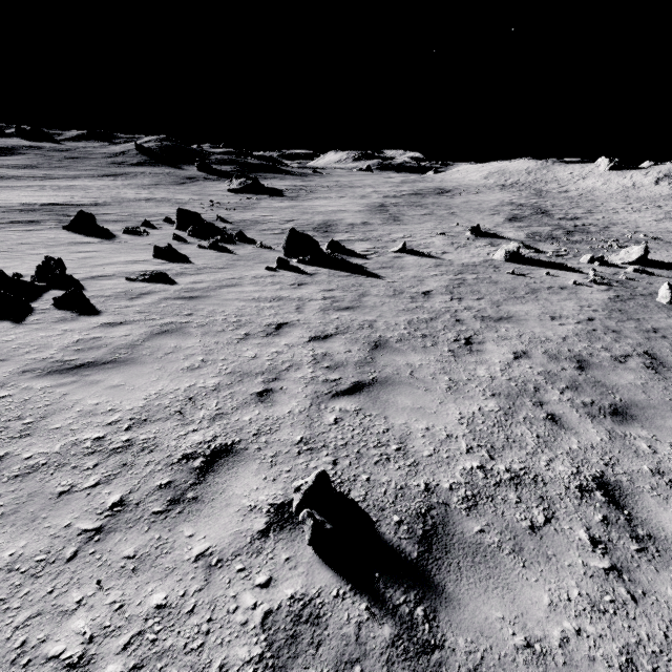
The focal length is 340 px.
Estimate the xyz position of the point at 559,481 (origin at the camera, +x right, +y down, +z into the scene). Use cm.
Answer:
(240, 157, 362)

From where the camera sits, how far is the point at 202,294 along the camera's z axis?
918 cm

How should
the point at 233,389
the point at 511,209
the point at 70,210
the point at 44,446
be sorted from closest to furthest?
the point at 44,446 → the point at 233,389 → the point at 70,210 → the point at 511,209

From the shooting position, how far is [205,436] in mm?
3723

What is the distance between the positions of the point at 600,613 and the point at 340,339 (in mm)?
5119

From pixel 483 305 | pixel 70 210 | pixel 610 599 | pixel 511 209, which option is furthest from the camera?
pixel 511 209

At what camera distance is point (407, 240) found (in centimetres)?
2138

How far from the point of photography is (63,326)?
642 cm

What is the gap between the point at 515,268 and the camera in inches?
618

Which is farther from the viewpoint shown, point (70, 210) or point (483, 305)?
point (70, 210)

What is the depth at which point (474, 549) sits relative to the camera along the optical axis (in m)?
2.75

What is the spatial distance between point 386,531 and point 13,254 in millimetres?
17481

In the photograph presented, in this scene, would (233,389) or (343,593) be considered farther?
(233,389)

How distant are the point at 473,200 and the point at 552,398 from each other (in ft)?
164

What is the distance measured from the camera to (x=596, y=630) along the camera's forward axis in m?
2.29

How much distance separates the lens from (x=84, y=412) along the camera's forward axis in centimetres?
398

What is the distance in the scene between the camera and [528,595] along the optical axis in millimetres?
2453

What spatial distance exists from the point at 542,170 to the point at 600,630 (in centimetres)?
9216

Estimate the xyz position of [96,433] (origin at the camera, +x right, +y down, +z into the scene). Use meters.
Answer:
(-2.60, 1.05, 3.64)

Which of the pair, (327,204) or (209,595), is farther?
(327,204)

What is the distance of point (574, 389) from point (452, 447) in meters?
3.29

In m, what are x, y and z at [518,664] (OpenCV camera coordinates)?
(1.12, 2.01, 2.06)

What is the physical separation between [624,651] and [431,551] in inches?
49.9
